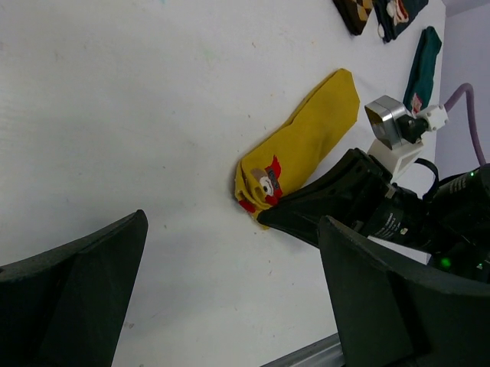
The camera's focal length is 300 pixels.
forward reach from the jaw tips to the whole sock at pixel column 306, row 141: 0.19 m
the whole sock at pixel column 306, row 141 left-right offset relative to the gripper: right by 0.08 m
